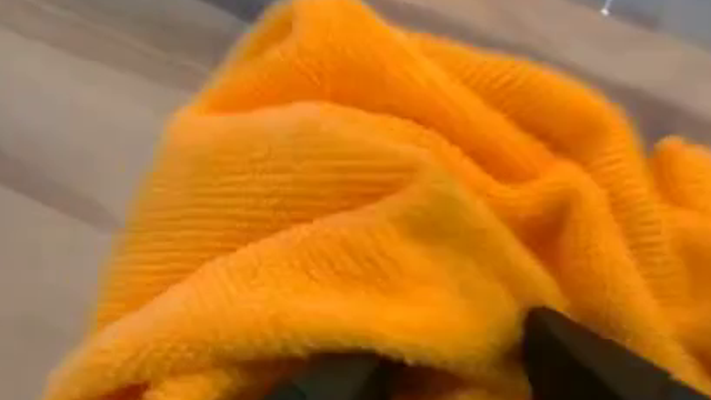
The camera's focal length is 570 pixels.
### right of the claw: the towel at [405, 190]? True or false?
False.

